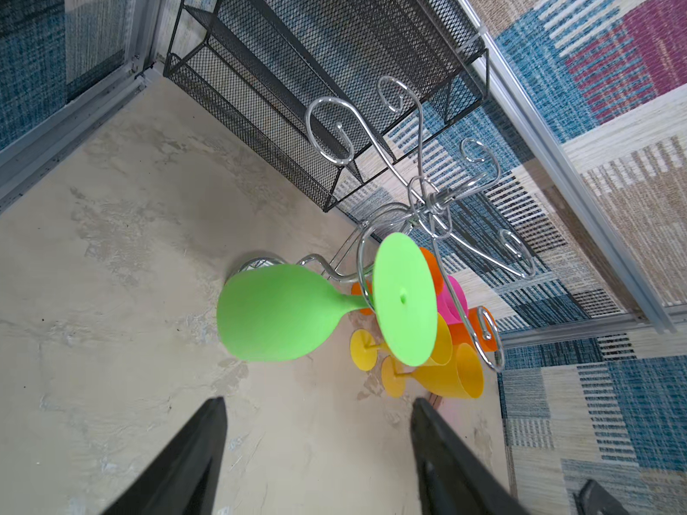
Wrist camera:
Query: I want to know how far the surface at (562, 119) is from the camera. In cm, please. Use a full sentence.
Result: From where the picture was taken, the surface at (562, 119) is about 48.7 cm away.
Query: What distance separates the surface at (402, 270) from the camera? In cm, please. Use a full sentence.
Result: The distance between the camera and the surface at (402, 270) comes out to 18.2 cm.
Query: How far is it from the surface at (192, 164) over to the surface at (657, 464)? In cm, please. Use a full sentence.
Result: In the real scene, the surface at (192, 164) and the surface at (657, 464) are separated by 108.1 cm, point to point.
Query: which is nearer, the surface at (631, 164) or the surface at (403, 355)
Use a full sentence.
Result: Of the surface at (631, 164) and the surface at (403, 355), the lower depth value goes to the surface at (403, 355).
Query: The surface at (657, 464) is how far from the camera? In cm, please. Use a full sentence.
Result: The surface at (657, 464) has a depth from the camera of 67.2 cm.
